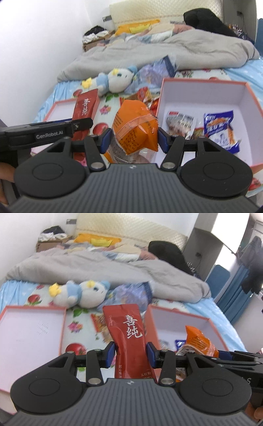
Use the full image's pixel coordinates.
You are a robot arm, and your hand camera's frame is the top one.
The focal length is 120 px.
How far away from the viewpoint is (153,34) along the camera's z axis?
0.959 meters

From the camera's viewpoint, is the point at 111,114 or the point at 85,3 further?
the point at 85,3

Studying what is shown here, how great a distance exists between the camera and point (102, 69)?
0.702 m

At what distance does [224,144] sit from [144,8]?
6.399 ft

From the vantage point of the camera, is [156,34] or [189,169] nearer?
[189,169]

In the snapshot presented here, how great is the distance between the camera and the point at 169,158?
2.45 inches

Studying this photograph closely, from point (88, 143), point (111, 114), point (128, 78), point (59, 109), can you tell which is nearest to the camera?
point (88, 143)

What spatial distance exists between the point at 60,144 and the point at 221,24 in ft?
4.329

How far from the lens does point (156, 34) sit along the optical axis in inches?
37.06

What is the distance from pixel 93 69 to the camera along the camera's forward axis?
0.721 m

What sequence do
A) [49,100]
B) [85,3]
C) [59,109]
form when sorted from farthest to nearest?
1. [85,3]
2. [49,100]
3. [59,109]

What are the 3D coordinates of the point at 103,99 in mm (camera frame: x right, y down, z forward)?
(-147, -9, 597)

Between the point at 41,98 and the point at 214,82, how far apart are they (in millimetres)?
1506

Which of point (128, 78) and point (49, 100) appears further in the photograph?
point (49, 100)

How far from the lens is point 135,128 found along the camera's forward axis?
11.4cm

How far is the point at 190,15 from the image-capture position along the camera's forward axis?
0.909m

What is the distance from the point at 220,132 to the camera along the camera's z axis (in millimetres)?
285

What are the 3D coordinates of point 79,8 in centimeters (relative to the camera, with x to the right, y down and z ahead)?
(-92.8, -157.5, 147.5)

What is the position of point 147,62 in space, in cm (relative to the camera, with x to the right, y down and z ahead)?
(7.5, -20.4, 62.1)

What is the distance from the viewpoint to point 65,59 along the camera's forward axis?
1.410 m

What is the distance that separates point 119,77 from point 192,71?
1.287ft

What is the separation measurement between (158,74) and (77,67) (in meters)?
0.576
